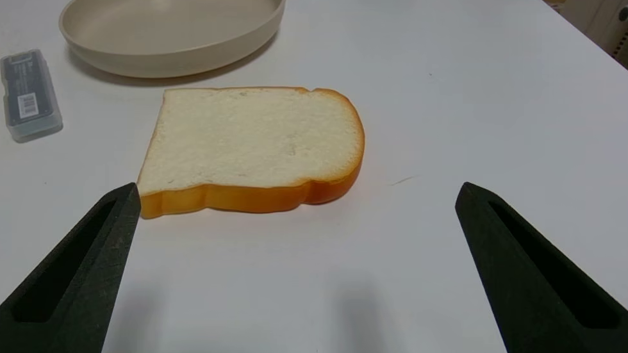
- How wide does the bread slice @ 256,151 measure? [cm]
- Looks like 14 centimeters.
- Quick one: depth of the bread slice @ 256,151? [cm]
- Close to 26 centimeters.
